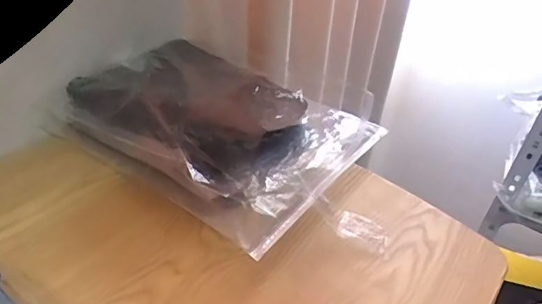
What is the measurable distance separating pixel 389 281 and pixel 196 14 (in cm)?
51.5

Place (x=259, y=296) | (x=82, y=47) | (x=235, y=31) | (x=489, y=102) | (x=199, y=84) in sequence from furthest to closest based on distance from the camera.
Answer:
1. (x=489, y=102)
2. (x=235, y=31)
3. (x=82, y=47)
4. (x=199, y=84)
5. (x=259, y=296)

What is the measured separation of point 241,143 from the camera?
0.504 metres

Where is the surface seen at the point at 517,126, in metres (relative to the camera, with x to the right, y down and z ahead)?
(0.504, -0.052, 0.921)

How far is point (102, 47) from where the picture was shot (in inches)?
27.35

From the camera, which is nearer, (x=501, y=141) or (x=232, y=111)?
(x=232, y=111)

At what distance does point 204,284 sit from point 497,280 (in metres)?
0.320

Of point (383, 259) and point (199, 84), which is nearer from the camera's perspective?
point (383, 259)

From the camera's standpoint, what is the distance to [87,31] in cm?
67.5

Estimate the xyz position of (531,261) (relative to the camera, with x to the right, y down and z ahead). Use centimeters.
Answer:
(69.4, 29.2, 120.0)

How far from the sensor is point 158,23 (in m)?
0.735

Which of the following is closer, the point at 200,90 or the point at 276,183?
the point at 276,183

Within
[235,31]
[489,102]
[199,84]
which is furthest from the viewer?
[489,102]

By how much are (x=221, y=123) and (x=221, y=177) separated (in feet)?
0.200

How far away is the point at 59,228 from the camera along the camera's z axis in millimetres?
511

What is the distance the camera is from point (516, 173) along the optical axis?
798mm

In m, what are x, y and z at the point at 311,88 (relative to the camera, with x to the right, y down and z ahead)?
(0.085, -0.135, 0.958)

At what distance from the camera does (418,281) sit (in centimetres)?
48.9

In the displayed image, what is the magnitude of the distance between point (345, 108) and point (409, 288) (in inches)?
23.78

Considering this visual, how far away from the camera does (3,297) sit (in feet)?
1.307

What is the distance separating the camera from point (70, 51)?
664mm

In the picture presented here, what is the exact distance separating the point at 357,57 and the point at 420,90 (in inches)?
8.77

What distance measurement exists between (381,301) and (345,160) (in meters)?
0.173
